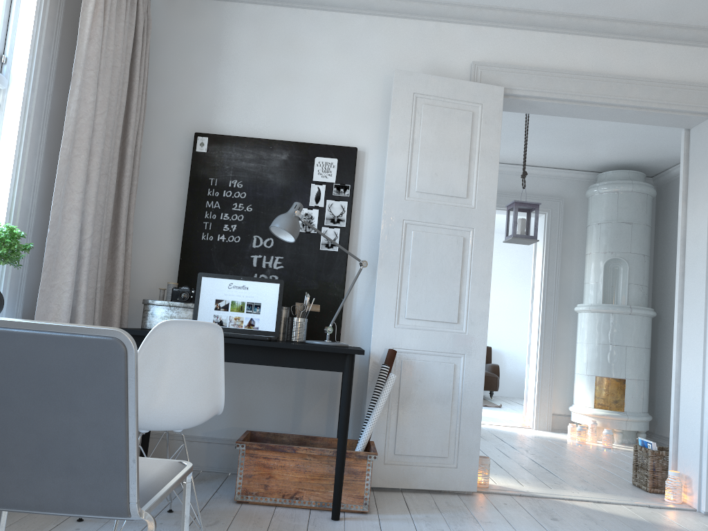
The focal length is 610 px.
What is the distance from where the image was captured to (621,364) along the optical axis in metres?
5.95

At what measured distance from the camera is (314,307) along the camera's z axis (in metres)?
3.34

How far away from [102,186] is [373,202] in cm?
147

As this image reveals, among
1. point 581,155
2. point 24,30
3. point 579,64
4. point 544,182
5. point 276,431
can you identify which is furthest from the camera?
point 544,182

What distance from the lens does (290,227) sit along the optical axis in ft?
9.93

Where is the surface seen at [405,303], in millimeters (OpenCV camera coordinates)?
(286, 147, 3407)

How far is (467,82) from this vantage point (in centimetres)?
357

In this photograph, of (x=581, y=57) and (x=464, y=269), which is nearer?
(x=464, y=269)

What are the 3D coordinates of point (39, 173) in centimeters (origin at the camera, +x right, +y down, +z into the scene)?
(-147, -48, 285)

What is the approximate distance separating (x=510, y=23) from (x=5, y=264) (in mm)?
3028

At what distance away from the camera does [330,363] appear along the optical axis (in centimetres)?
279

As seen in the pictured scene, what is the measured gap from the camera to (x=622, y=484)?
4050mm

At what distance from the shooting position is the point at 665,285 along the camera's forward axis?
6.40 m

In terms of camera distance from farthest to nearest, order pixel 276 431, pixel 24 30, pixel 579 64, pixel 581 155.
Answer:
1. pixel 581 155
2. pixel 579 64
3. pixel 276 431
4. pixel 24 30

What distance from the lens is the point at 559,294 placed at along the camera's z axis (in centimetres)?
664

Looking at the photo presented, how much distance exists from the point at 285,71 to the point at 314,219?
925mm

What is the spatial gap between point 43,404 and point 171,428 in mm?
1194

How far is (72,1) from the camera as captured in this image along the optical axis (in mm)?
3065

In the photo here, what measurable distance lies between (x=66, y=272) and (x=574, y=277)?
5.38 meters

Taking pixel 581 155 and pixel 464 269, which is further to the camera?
pixel 581 155

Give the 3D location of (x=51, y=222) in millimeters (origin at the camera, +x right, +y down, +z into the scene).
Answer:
(-1295, -233, 2625)

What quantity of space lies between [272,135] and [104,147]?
981mm

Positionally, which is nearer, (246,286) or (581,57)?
(246,286)
